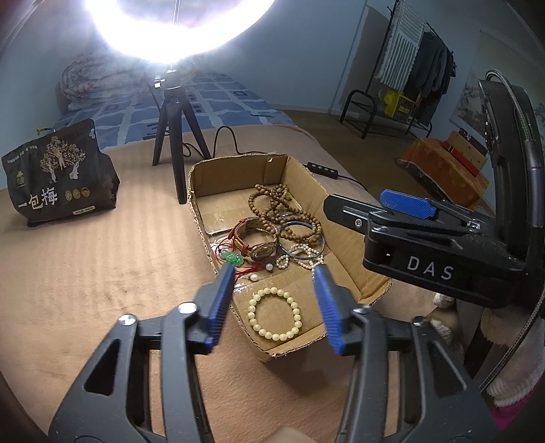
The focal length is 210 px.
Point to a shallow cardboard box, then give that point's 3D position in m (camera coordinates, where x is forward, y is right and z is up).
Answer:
(344, 238), at (0.270, 0.095, -0.032)

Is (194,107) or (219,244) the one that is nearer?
(219,244)

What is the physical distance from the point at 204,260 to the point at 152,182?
0.619 ft

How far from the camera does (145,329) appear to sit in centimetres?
6.4

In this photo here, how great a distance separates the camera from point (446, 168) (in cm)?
108.1

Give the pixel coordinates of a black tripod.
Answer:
(173, 112)

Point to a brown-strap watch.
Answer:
(256, 240)

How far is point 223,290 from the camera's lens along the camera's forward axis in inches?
3.67

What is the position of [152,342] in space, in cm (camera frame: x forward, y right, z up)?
(6.1, -4.7, -5.0)

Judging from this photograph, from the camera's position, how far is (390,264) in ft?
0.28

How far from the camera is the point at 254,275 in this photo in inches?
9.55

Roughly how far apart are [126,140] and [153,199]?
0.923 ft

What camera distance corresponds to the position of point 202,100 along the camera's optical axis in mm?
710

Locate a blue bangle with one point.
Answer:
(301, 240)

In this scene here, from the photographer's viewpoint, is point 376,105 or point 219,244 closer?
point 219,244

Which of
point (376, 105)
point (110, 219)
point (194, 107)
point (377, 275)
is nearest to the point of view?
point (377, 275)

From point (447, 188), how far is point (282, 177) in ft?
4.76

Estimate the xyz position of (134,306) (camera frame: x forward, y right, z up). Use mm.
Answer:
(183, -157, -104)

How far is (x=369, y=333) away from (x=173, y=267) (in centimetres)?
23.2

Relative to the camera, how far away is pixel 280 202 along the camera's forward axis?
32.0 centimetres

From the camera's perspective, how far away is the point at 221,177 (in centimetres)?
31.4

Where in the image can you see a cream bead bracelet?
(274, 314)

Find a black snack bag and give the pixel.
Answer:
[58, 172]
